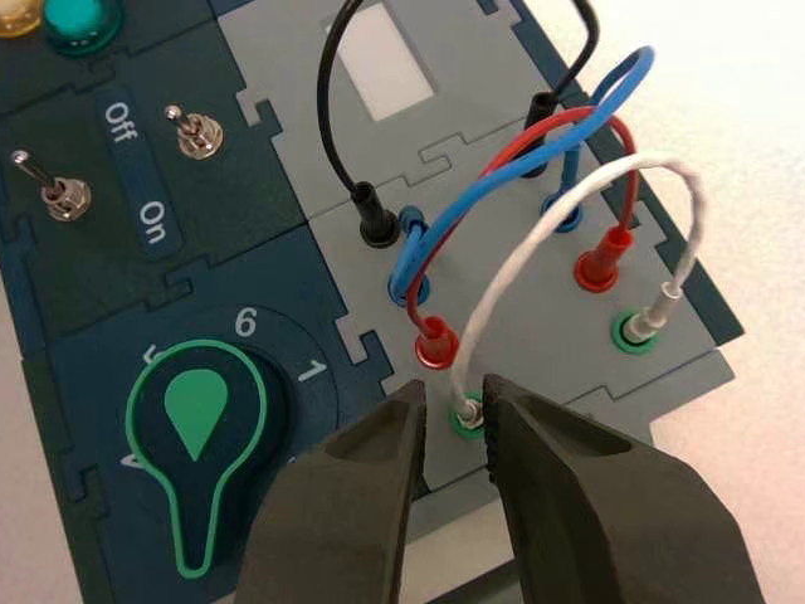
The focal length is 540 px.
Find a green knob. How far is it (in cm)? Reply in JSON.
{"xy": [196, 417], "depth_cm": 15.0}
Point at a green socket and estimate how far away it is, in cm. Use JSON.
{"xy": [635, 332], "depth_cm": 15.8}
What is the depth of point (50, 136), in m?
0.20
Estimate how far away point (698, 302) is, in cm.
16.8
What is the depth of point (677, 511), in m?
0.07
